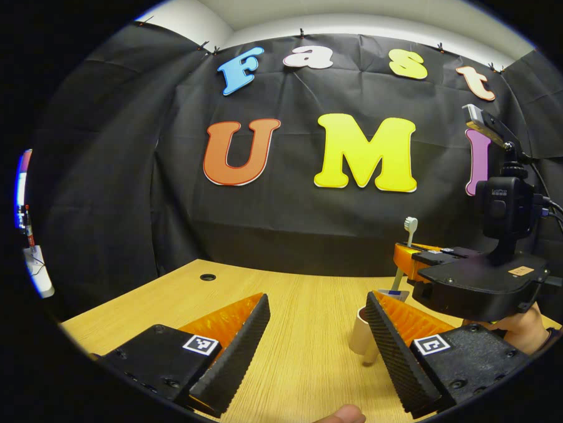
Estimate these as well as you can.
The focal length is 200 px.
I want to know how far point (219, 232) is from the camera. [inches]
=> 27.3 inches
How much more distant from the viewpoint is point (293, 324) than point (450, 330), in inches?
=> 12.3 inches
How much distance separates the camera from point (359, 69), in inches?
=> 22.7 inches
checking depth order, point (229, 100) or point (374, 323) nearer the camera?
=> point (374, 323)
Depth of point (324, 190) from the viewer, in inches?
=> 24.3 inches
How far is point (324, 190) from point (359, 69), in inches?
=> 24.2 inches
